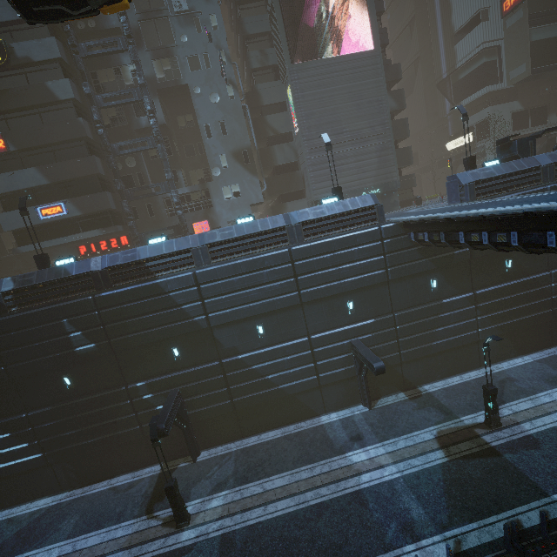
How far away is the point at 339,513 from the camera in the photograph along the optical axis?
13.0m

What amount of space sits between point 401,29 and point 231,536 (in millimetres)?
71004

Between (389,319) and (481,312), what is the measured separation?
22.6 feet

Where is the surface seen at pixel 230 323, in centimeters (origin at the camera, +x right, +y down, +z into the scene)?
(-308, 286, 1775)

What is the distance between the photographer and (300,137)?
87.7 feet

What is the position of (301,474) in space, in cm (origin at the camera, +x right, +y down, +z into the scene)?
(127, 1084, 1538)

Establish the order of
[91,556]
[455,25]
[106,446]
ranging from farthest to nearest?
[455,25] > [106,446] > [91,556]

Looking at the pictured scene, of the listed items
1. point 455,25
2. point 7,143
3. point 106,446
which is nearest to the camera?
point 106,446

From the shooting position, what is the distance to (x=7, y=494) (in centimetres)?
1773

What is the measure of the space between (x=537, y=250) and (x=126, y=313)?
20.1 metres

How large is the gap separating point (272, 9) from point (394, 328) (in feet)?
98.9

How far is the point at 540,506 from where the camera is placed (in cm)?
1146

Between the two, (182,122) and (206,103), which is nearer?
(206,103)

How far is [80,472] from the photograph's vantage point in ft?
59.4

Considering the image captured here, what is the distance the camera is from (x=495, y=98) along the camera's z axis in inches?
1543

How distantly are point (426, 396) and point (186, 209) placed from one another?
26121mm

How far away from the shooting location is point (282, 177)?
98.9 feet

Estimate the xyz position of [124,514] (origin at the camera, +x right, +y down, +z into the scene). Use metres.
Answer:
(-8.58, 13.13, 15.48)

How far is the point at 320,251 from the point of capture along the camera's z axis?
17.5 metres

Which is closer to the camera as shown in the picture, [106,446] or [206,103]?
[106,446]

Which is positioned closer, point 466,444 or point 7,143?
point 466,444

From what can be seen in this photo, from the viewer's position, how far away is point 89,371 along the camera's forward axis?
17.1 meters

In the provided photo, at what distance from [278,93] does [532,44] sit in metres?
33.0
